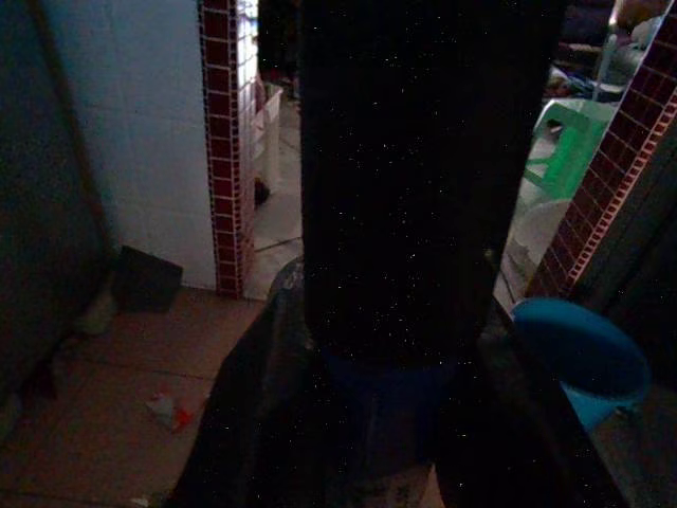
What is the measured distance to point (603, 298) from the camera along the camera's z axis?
110.0cm

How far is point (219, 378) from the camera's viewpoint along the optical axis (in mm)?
61

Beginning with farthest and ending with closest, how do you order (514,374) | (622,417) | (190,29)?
(622,417), (190,29), (514,374)

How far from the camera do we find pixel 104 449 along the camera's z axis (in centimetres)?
81.9

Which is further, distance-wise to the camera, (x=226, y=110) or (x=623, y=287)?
(x=623, y=287)

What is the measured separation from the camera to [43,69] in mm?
784

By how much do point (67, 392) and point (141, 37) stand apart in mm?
732

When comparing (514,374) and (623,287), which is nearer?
(514,374)

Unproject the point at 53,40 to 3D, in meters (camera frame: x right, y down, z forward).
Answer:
(-0.563, -0.412, 0.851)

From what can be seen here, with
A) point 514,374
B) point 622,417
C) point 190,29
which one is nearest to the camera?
point 514,374

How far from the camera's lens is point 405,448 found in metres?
0.070

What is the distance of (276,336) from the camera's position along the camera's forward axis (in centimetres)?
6.3

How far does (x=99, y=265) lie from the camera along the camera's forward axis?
1.018 m

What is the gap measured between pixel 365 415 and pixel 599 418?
0.924m

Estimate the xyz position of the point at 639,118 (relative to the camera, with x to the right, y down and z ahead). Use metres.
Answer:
(0.654, -0.285, 0.931)

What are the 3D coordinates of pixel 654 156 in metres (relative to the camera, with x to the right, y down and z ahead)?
(0.656, -0.193, 0.890)

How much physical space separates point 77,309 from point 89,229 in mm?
181

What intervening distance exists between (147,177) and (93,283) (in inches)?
10.93

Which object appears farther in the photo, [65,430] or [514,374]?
[65,430]

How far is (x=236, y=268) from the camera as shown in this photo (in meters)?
1.111

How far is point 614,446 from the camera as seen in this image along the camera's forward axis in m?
0.942

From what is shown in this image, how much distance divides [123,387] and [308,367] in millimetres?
1004

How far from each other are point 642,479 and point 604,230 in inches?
20.95
